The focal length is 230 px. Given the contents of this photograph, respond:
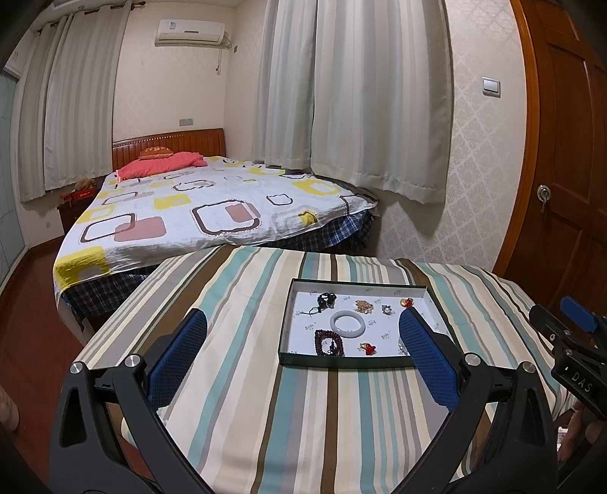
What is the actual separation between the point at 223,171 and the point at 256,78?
108.6 cm

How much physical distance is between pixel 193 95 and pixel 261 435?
9.885 feet

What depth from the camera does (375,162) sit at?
1088mm

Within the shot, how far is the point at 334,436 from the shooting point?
0.23m

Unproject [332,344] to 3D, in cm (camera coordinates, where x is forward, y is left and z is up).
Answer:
(37.4, -4.8, -16.9)

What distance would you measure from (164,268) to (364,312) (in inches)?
21.06

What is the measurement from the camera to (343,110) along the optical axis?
1095 mm

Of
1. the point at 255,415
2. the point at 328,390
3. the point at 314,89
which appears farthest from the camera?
the point at 314,89

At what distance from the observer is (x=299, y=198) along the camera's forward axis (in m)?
1.09

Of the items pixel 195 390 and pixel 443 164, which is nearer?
pixel 195 390

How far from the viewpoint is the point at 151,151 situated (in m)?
1.80

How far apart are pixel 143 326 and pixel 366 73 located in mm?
1317

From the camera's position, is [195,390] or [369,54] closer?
[195,390]

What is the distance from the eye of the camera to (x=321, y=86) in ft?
3.73

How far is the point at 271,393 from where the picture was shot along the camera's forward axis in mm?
294

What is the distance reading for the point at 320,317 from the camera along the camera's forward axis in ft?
1.50

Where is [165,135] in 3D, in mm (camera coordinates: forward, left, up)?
(2067, 1539, 1228)
